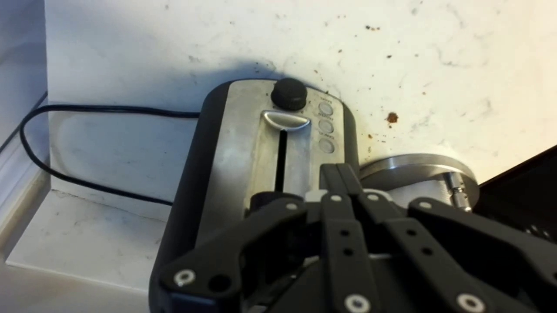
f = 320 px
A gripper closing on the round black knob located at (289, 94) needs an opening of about 2.6 centimeters.
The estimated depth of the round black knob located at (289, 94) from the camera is 23.8 centimeters.
